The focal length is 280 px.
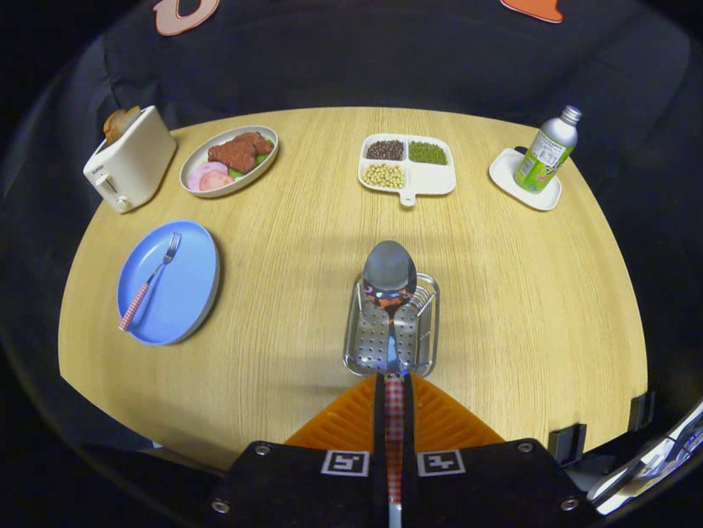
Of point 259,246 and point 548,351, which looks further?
point 259,246

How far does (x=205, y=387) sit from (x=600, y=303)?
1.852 feet

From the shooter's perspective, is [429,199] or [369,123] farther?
[369,123]

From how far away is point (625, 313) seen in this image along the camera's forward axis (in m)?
0.270

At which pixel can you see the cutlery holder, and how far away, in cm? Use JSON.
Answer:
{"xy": [367, 340], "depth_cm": 27.9}

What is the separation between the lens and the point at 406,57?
1.502 ft

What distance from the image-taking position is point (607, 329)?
26.5 centimetres

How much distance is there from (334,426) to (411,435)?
30 millimetres

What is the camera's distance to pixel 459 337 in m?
0.293

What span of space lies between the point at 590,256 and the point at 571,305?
0.118m

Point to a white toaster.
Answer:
[130,160]

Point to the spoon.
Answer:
(389, 274)

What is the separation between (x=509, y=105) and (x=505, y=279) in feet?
1.879

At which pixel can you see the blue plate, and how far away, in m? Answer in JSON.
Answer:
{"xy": [183, 295], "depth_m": 0.341}

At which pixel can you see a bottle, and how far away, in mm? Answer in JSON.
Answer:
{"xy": [546, 151], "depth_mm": 300}

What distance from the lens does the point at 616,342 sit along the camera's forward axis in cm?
25.2

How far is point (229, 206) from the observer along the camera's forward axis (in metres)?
0.420

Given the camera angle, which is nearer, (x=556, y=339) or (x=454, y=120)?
(x=556, y=339)

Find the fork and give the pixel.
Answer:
(135, 306)

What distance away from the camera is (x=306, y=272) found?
352 mm

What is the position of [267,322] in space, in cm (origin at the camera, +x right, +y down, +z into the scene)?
(-10.3, 8.1, 32.3)

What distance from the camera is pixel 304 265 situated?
357 millimetres

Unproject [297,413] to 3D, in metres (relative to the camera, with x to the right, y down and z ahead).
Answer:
(-0.067, 0.191, 0.269)
